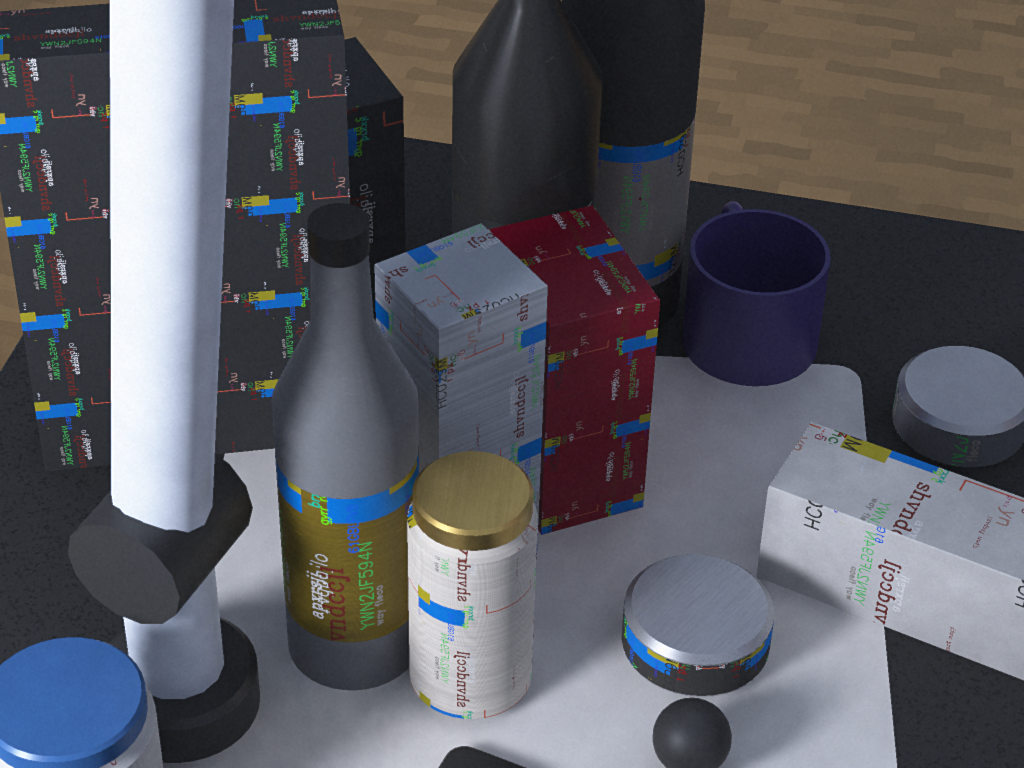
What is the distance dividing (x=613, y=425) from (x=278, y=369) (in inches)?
8.25

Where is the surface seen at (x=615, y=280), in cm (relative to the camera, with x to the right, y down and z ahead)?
(5.9, -5.9, 128.4)

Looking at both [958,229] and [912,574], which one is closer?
[912,574]

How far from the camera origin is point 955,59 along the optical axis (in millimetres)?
3424

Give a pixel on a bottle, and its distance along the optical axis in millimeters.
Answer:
[345,471], 1155 millimeters

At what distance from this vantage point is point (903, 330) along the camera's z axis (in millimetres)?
1514

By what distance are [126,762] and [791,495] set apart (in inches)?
16.28

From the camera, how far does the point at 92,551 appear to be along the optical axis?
3.737 feet

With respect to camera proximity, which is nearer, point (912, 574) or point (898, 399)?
point (912, 574)

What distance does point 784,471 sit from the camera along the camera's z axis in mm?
1299

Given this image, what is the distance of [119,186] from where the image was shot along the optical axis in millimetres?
986

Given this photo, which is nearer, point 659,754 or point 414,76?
point 659,754

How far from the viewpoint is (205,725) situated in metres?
1.206

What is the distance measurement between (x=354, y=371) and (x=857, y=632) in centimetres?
36.2

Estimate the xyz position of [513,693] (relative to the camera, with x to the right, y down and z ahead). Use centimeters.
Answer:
(0.1, 17.1, 124.5)

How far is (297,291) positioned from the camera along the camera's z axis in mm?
1334

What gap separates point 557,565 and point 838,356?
0.893 feet

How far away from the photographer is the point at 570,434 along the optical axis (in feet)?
4.312
